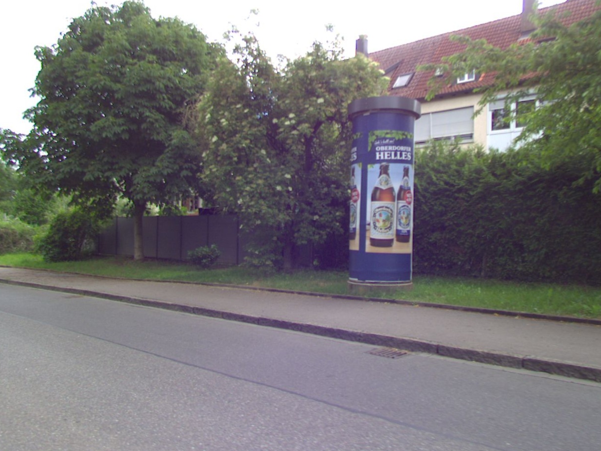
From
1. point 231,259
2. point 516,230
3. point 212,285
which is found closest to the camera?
point 516,230

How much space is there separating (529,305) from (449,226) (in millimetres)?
4277

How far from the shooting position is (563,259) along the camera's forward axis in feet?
35.8

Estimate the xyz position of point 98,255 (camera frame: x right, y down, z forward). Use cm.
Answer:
(-1057, 151, 2577)

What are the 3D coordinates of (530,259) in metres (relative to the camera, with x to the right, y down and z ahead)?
(5.34, 0.76, 11.38)

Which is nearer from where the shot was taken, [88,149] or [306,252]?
[306,252]

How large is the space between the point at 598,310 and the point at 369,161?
4.95m

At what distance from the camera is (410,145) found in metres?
10.5

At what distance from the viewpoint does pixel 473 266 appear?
492 inches

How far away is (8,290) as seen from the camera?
15.2 m

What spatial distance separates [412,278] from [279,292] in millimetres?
3145

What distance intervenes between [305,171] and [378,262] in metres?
5.28

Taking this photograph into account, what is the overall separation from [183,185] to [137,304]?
5.93 m

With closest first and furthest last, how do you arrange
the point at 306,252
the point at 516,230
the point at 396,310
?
the point at 396,310 < the point at 516,230 < the point at 306,252

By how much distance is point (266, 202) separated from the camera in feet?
40.9

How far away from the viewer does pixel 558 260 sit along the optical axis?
37.4 feet

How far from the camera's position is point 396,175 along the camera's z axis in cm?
1033

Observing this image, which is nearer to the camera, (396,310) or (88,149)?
(396,310)

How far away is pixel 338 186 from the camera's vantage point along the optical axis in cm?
1402

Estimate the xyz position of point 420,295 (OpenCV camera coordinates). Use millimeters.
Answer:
(2406, 1358, 9822)

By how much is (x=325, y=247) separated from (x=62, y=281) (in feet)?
29.9

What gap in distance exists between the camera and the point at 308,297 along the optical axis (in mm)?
11071

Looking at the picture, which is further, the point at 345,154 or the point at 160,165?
the point at 160,165
